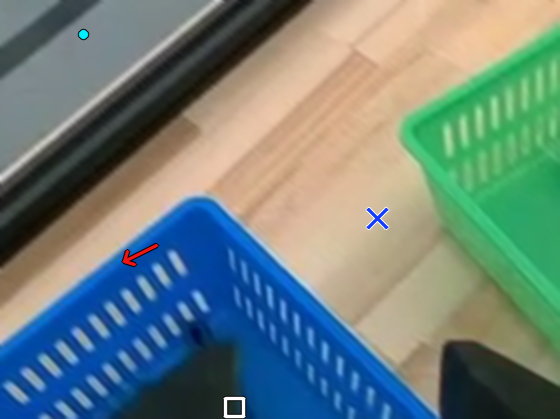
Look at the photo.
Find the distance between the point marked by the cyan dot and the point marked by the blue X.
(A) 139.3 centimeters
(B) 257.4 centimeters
(A)
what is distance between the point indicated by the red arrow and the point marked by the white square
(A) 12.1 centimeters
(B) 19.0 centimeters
(B)
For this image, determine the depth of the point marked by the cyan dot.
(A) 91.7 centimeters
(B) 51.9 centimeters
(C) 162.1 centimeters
(C)
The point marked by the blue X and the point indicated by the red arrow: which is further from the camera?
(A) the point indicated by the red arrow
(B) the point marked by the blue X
(B)
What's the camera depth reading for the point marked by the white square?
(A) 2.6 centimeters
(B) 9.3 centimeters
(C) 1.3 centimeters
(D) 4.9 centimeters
(B)
